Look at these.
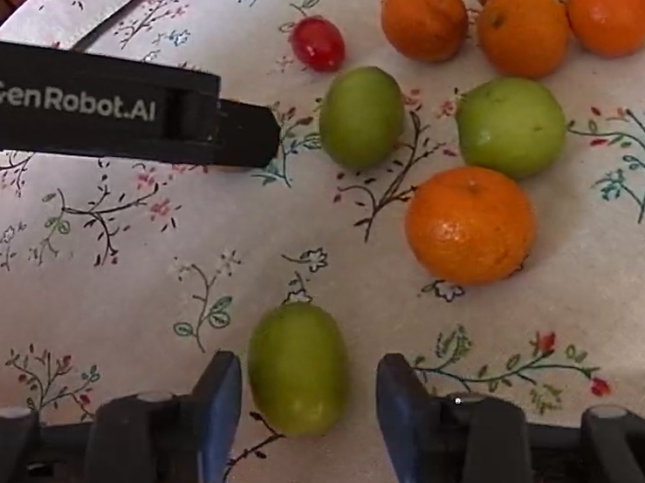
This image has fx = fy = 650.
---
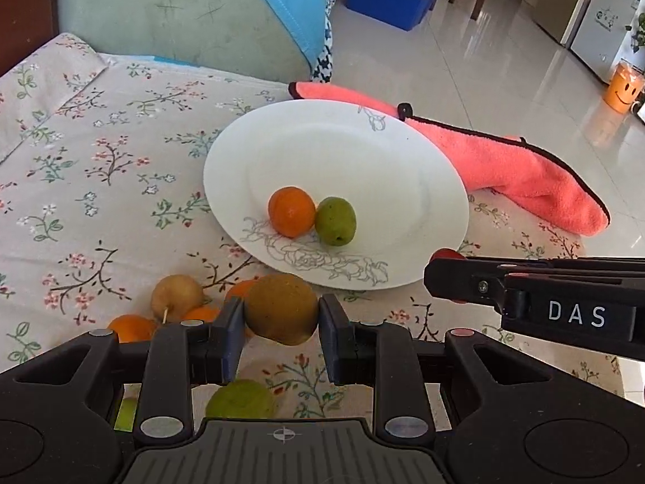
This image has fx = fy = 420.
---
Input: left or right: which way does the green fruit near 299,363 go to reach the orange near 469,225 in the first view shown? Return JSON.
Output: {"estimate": "right"}
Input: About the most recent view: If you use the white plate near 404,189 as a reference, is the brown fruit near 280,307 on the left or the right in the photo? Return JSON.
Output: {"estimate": "left"}
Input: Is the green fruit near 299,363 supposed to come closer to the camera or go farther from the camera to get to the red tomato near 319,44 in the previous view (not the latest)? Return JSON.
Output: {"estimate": "farther"}
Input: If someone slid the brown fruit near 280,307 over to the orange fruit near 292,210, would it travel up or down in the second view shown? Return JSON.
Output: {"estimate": "up"}
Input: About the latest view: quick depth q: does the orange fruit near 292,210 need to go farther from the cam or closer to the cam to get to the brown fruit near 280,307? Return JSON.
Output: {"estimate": "closer"}
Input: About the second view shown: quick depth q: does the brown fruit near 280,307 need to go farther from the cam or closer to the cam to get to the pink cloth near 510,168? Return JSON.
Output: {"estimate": "farther"}
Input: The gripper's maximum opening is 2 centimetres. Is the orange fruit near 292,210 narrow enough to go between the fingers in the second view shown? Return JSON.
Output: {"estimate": false}
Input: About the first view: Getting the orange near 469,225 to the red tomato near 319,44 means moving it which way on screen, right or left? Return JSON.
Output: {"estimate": "left"}
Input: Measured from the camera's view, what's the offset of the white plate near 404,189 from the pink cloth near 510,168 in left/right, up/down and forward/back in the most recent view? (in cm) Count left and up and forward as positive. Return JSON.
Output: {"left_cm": 10.9, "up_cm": -2.2, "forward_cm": -0.9}
